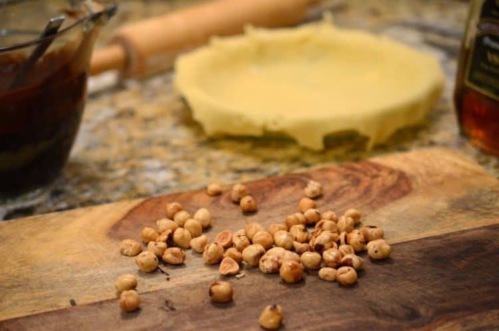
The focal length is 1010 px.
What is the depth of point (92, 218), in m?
0.776
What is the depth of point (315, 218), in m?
0.771
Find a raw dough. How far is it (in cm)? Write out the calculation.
Location: (309, 83)
Endpoints: (175, 81), (442, 85)
Size in pixels = √((442 − 175)² + (85 − 81)²) = 267 px
Real size ≈ 26.0 cm
Distance = focal length × real size / size in pixels = 1010 × 26.0 / 267 = 98.4 cm
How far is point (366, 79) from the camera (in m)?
0.998
